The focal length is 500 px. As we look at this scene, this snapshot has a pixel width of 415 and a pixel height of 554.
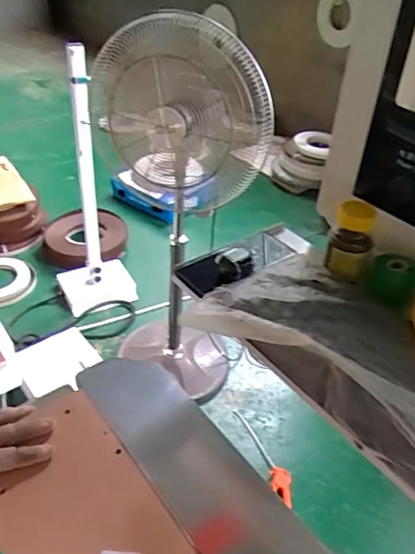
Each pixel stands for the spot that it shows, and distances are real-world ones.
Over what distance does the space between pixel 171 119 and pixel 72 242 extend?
124.3cm

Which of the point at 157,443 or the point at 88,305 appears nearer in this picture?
the point at 157,443

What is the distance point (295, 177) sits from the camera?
9.277 ft

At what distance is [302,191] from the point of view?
2803mm

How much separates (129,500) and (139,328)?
142.9 centimetres

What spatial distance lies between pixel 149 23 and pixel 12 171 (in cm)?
139.5

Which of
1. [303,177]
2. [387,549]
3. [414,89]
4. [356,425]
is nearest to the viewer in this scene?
[356,425]

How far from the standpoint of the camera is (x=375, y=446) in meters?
0.441

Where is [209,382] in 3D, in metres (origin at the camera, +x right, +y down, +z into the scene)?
(0.006, 0.379, 1.807)

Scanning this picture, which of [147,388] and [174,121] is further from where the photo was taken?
[174,121]

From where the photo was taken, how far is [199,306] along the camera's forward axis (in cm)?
57.2

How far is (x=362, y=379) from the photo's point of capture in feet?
1.443

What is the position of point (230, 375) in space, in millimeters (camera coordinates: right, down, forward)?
(83, 358, 1828)

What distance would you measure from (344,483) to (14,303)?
4.608 ft

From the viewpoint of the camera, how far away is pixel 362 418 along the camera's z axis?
46.0 cm

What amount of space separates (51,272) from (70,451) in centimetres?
168.3

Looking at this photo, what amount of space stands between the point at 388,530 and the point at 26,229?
5.909ft

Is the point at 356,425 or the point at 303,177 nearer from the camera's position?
the point at 356,425

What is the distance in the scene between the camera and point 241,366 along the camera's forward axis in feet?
6.112

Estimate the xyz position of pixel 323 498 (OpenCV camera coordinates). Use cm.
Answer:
(35.3, 67.1, 152.7)

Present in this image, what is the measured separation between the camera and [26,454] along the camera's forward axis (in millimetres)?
569

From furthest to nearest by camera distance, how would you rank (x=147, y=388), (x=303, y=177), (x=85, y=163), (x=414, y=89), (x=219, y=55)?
(x=303, y=177), (x=85, y=163), (x=219, y=55), (x=147, y=388), (x=414, y=89)

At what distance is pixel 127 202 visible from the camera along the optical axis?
244.4cm
